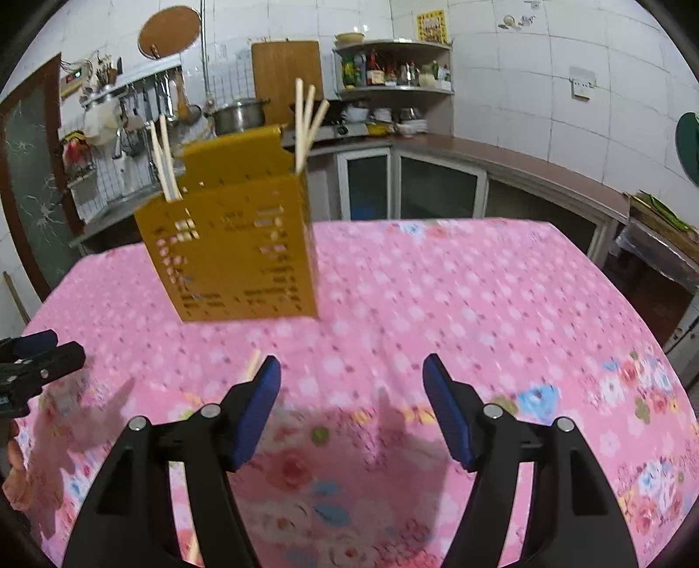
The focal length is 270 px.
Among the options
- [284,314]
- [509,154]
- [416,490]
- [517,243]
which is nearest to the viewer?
[416,490]

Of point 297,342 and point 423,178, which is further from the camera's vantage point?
point 423,178

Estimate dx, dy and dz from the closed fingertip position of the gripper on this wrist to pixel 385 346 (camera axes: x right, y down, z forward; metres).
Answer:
(0.027, 0.012, 0.084)

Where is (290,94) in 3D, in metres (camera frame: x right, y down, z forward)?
(-0.354, -1.142, 1.272)

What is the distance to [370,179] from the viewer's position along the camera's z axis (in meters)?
1.260

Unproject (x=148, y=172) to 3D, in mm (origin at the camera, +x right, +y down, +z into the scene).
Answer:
(-1103, -623, 1063)

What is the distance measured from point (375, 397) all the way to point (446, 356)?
0.067m

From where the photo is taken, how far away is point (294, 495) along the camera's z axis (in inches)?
4.85

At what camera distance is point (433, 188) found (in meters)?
1.135

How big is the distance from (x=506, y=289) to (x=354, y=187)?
1097 mm

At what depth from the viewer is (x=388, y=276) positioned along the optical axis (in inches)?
11.40

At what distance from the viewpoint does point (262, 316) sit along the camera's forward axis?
245 millimetres

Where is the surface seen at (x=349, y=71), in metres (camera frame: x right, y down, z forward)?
(-0.007, -1.377, 1.319)

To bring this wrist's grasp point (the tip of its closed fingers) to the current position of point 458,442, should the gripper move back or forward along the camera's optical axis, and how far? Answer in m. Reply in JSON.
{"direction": "back", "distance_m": 0.062}

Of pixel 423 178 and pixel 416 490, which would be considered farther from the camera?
pixel 423 178

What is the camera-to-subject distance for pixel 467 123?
131.8 centimetres

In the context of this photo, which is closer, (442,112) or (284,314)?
(284,314)

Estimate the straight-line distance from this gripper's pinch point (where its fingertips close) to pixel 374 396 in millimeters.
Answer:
66

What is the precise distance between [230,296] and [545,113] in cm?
155.9

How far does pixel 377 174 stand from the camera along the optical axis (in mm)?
1263

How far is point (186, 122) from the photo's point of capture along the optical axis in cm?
102.3

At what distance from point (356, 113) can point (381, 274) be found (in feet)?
5.020

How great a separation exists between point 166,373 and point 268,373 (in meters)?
0.166

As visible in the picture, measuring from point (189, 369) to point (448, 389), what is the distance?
21.1 cm

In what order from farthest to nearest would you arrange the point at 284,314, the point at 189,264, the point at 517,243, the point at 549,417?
the point at 517,243 > the point at 284,314 > the point at 189,264 > the point at 549,417

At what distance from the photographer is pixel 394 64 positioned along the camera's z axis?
1263 mm

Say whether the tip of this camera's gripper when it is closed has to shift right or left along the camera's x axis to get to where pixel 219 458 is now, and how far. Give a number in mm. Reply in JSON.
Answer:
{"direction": "left", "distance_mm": 37}
